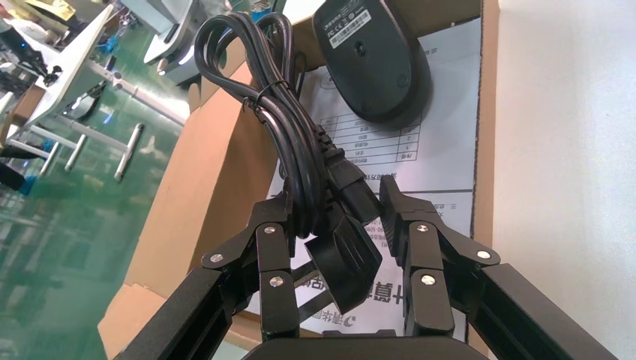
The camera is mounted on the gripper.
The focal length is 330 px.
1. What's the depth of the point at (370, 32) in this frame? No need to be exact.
8 inches.
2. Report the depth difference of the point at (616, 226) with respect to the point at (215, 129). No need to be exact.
-7 inches.
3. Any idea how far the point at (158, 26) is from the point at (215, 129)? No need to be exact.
93 inches.
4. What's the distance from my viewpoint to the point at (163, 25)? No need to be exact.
86 inches.
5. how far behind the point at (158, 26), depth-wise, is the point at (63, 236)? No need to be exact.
21 inches.
